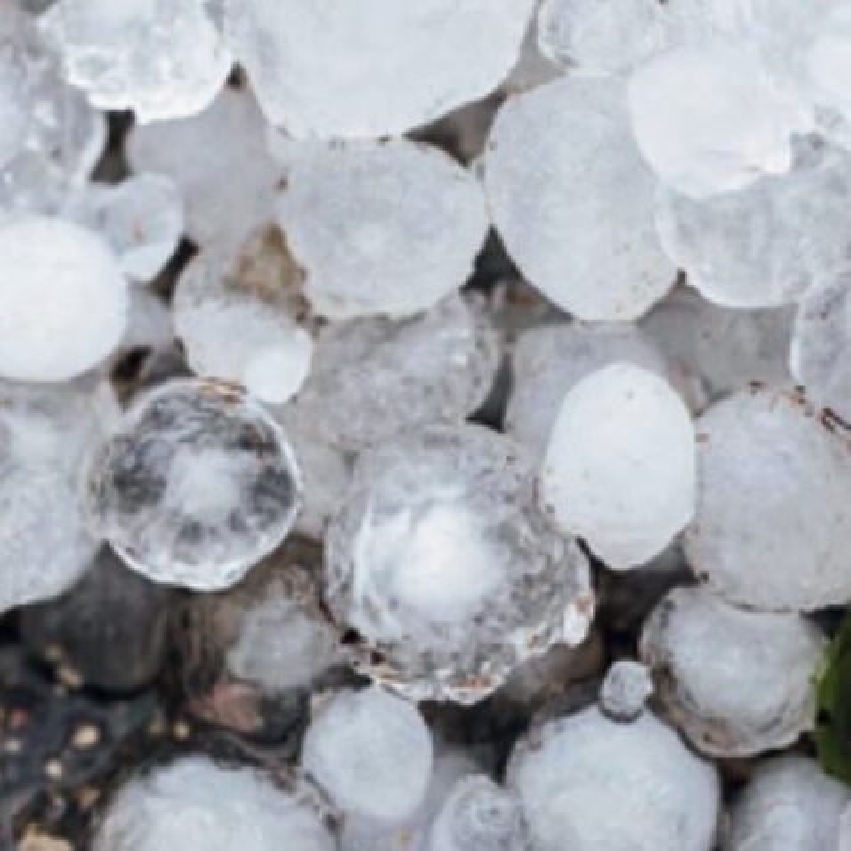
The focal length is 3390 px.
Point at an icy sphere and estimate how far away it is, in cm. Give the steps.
Location: (451, 565)
Edges: (401, 437), (497, 686)
Size in pixels = √((497 − 401)² + (686 − 437)²) = 267 px
Actual size ≈ 3.0 cm
Depth = focal length × actual size / size in pixels = 3390 × 3.0 / 267 = 38.1 cm
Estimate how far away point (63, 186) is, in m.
0.411
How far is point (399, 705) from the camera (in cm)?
39.6
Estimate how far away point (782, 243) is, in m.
0.385
